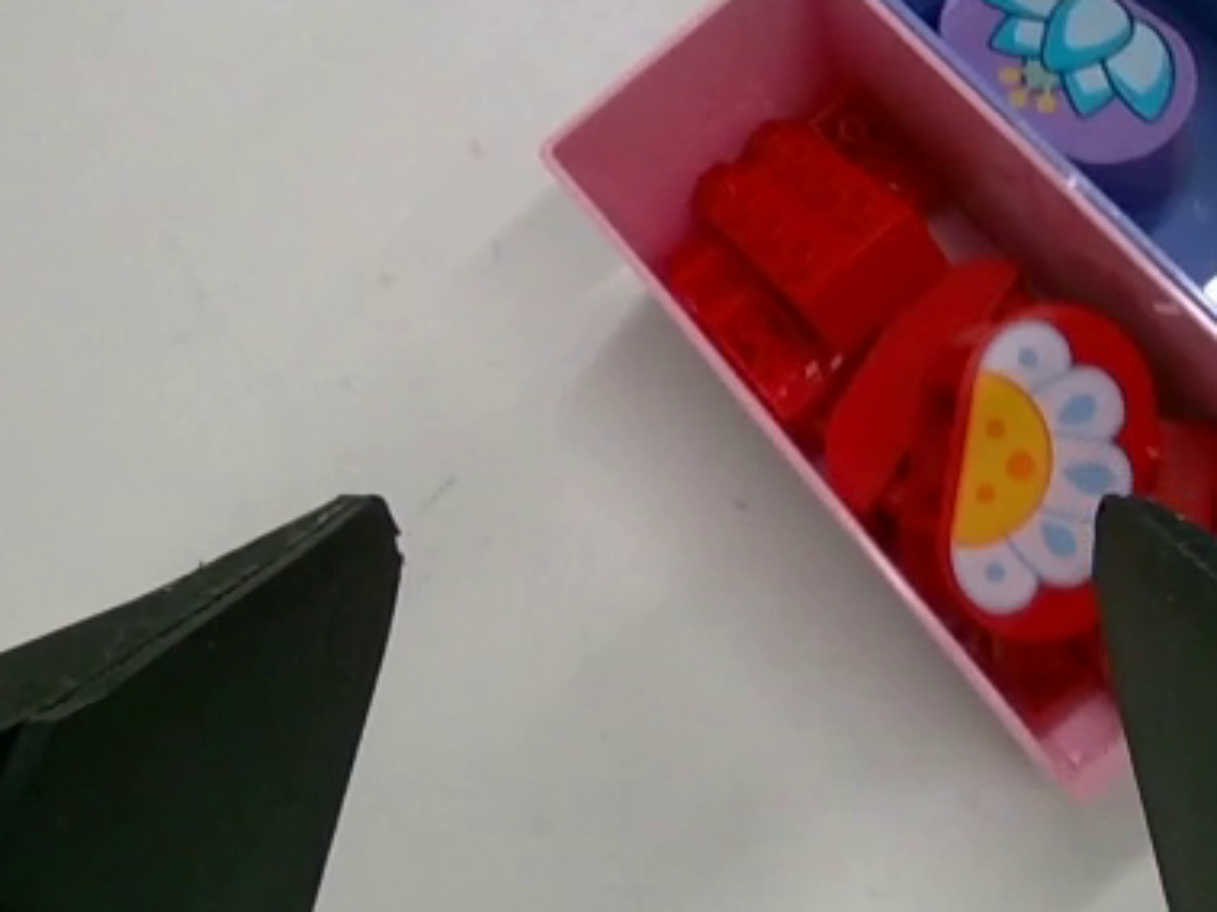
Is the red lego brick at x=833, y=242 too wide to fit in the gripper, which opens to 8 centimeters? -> no
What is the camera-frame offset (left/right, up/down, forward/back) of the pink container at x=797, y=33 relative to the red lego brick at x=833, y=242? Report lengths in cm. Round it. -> 1 centimeter left, 5 centimeters up and 2 centimeters forward
